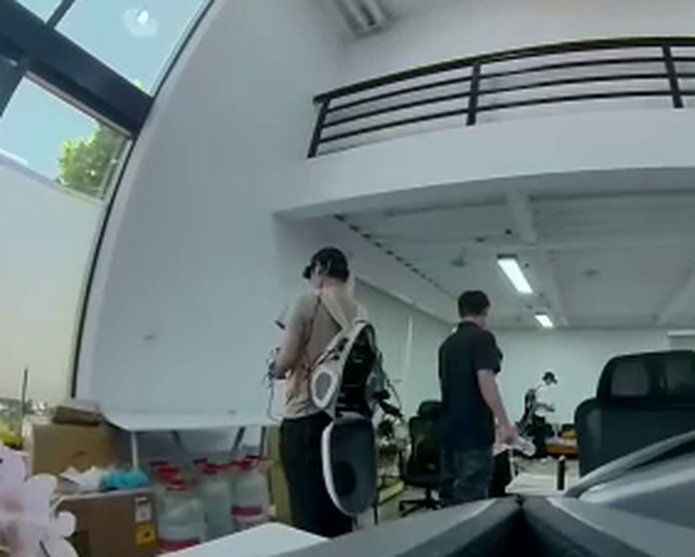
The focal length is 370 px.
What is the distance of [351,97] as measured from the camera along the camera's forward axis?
11.575 ft

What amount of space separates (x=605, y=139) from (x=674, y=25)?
1501 millimetres

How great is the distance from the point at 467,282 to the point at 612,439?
4.230 meters

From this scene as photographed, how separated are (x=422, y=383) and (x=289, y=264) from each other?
9.031ft

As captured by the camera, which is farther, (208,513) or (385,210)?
(385,210)

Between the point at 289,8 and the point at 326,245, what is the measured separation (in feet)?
7.524

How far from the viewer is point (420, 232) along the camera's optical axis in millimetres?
3783

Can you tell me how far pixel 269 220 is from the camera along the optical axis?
325.8 cm

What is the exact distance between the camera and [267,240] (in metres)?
3.226

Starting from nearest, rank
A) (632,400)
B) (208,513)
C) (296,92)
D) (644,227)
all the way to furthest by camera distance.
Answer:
(632,400)
(208,513)
(644,227)
(296,92)

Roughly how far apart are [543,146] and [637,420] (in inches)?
72.41

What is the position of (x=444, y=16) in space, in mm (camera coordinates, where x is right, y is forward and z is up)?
(731, 3321, 2629)

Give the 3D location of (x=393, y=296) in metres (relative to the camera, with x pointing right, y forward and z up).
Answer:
(0.553, 4.739, -0.227)

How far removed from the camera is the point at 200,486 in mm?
1827

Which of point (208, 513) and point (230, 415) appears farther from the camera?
point (230, 415)

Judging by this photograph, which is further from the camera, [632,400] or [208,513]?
[208,513]

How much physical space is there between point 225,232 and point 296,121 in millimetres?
1277

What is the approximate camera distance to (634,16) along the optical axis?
212.6 cm

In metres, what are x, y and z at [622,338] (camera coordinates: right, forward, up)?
(3.656, 4.047, -0.788)

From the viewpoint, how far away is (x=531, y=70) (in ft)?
8.181

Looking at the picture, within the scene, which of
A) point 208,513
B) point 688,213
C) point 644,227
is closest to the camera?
point 208,513

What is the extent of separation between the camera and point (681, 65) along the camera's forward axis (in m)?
1.794

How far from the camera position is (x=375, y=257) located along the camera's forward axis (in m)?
4.353
